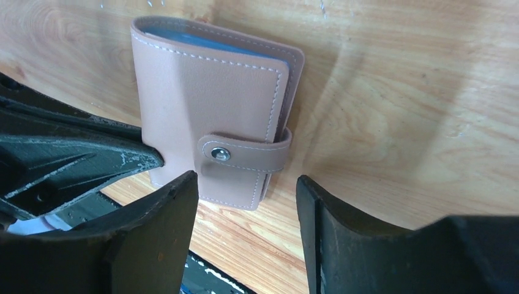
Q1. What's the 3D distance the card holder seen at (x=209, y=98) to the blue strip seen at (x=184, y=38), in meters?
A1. Approx. 0.029 meters

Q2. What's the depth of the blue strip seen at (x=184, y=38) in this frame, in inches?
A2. Approx. 4.6 inches

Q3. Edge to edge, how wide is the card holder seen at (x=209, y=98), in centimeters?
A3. Approx. 7.7 centimeters

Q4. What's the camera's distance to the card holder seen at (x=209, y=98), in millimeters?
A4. Approx. 118 millimeters

